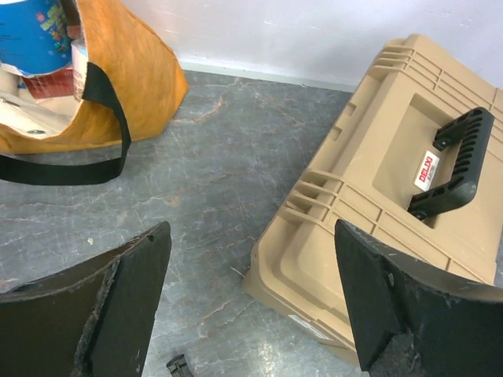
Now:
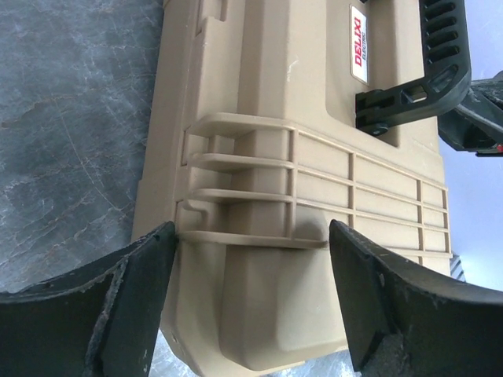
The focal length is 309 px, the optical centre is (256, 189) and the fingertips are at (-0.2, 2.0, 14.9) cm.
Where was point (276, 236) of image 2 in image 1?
[316, 219]
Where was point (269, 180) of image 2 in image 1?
[324, 197]
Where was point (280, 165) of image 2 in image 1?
[331, 193]
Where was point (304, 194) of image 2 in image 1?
[340, 211]
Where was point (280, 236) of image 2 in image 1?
[319, 219]
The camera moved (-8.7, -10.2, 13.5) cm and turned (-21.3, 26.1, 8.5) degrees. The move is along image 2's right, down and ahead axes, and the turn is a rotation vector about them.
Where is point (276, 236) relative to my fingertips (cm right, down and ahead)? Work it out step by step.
Match in image 1: (316, 219)
Lens distortion: small
Without the rotation = (316, 219) rotated by (21.3, -26.1, -8.5) degrees = (166, 101)
Parallax in y = 101 - 236 = -135 px
Pixels from centre = 101 - 189 = -88 px
Depth = (focal length * move down - pixels from centre * move ahead) / parallax = (309 * (-10.2) - (-88) * 13.5) / (-135) = (-3151.8 - (-1188)) / (-135) = -1963.8 / (-135) = 14.5 cm
Right of the camera = (x - centre x) * depth / focal length = (276 - 256) * 14.5 / 309 = 0.9 cm
Down from the camera = (y - centre y) * depth / focal length = (236 - 189) * 14.5 / 309 = 2.2 cm
From the fingertips = (right, down, depth) - fingertips = (0.9, 2.2, 14.5) - (-0.2, 2.0, 14.9) = (1.1, 0.2, -0.4) cm
Between the fingers? yes
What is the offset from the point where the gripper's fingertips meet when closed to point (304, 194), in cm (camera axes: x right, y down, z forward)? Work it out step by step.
Match in image 1: (340, 211)
Lens distortion: small
Without the rotation = (340, 211) rotated by (21.3, -26.1, -8.5) degrees = (189, 90)
Parallax in x = 189 - 304 = -115 px
Pixels from centre = 189 - 256 = -67 px
Depth = (focal length * move right - pixels from centre * move ahead) / parallax = (309 * (-8.7) - (-67) * 13.5) / (-115) = (-2688.3 - (-904.5)) / (-115) = -1783.8 / (-115) = 15.5 cm
Right of the camera = (x - centre x) * depth / focal length = (304 - 256) * 15.5 / 309 = 2.4 cm
Down from the camera = (y - centre y) * depth / focal length = (194 - 189) * 15.5 / 309 = 0.3 cm
From the fingertips = (right, down, depth) - fingertips = (2.4, 0.3, 15.5) - (-0.2, 2.0, 14.9) = (2.6, -1.7, 0.6) cm
Between the fingers? no
